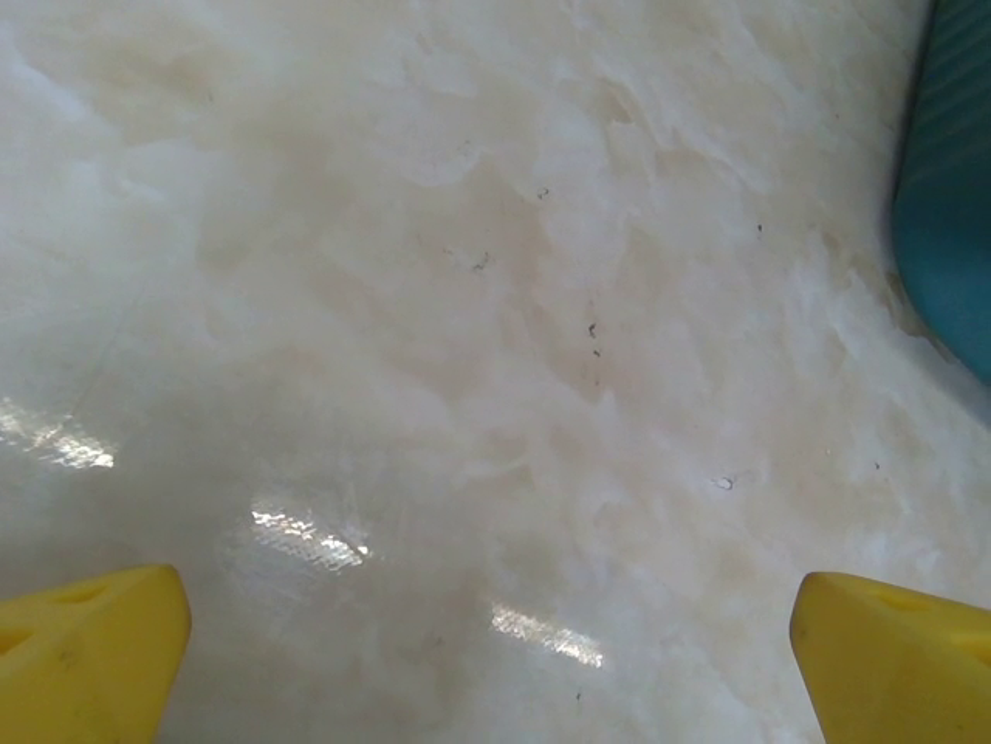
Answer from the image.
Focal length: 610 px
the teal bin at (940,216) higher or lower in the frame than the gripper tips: Higher.
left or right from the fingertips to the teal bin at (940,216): Right.
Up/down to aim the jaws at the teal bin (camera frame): Up.
